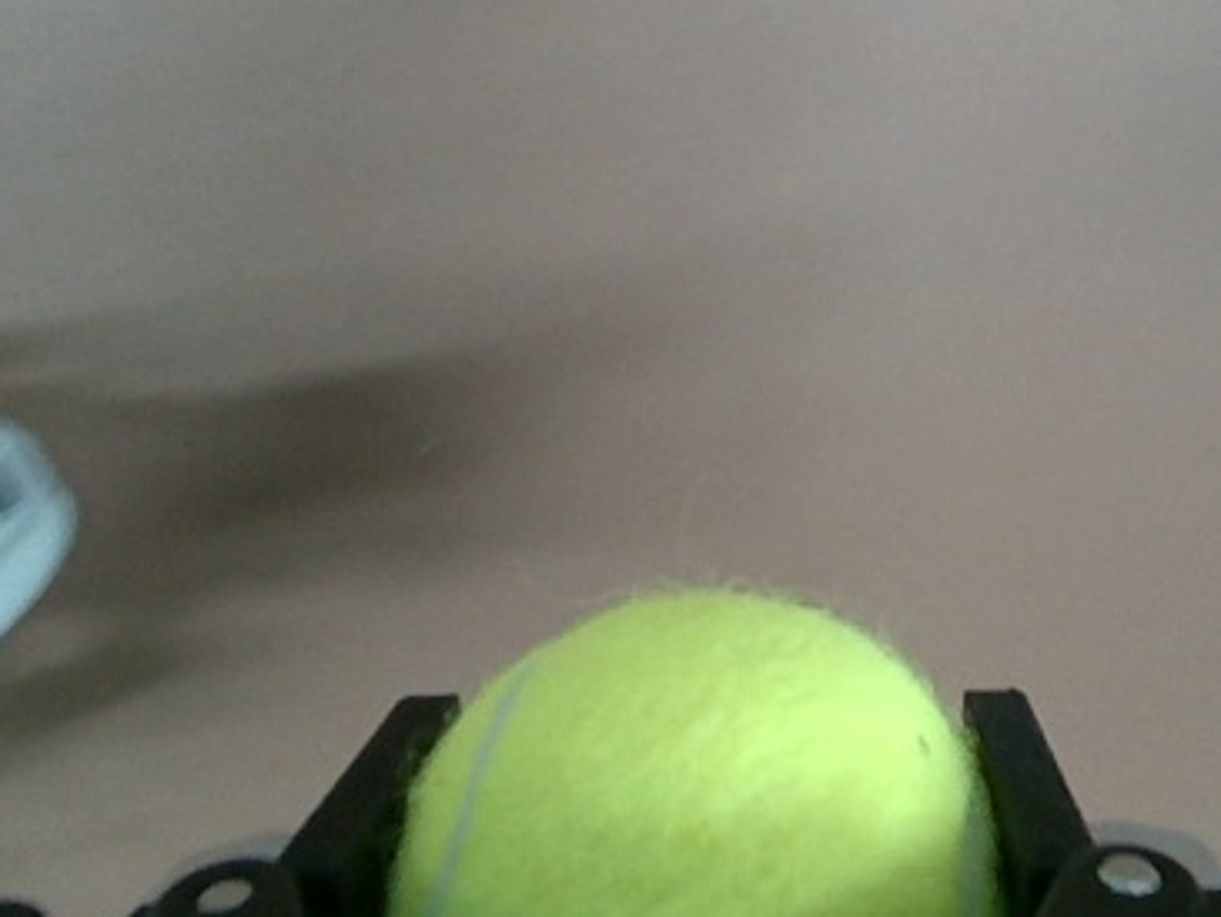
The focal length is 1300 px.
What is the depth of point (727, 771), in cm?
11.2
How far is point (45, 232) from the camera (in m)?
0.366
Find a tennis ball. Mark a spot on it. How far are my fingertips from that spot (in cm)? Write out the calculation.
Where the fingertips would meet: pixel (712, 741), depth ≈ 16.4 cm
Tennis ball: pixel (690, 814), depth ≈ 10.9 cm
Ahead = object depth − fingertip depth = 10.9 − 16.4 = -5.5 cm
Right of the fingertips ≈ 0.2 cm
Down from the fingertips ≈ -1.4 cm
Total distance = √(ahead² + right² + down²) = √((-5.5)² + 0.2² + (-1.4)²) = 5.7 cm
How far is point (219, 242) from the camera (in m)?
0.371
